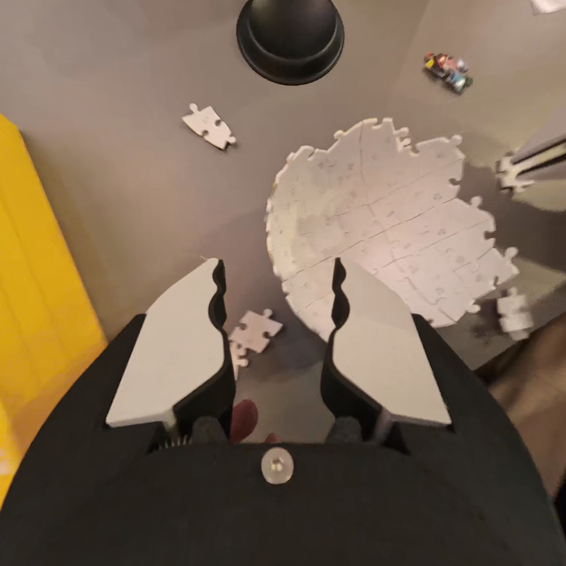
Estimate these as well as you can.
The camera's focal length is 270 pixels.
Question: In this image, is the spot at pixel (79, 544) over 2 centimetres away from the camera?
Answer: Yes.

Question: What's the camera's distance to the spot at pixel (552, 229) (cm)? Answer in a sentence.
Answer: The spot at pixel (552, 229) is at a depth of 22.7 centimetres.

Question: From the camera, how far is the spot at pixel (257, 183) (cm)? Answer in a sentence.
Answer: The depth of the spot at pixel (257, 183) is 21.5 centimetres.

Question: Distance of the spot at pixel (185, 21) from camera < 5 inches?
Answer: No.

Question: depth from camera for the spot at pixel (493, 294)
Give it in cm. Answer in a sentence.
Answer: The estimated depth of the spot at pixel (493, 294) from the camera is 22.1 centimetres.

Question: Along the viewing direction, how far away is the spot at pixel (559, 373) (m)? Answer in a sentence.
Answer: From the viewpoint of this photo, the spot at pixel (559, 373) is 0.239 metres away.

